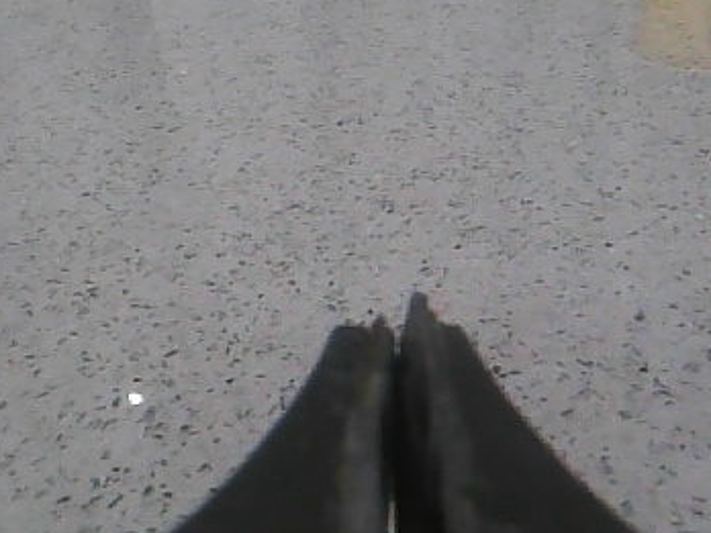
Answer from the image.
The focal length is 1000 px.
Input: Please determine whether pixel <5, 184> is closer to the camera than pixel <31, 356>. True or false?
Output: false
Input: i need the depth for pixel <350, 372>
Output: 10.8 centimeters
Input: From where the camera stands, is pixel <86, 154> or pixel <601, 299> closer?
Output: pixel <601, 299>
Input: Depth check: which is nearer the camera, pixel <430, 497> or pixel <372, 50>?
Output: pixel <430, 497>
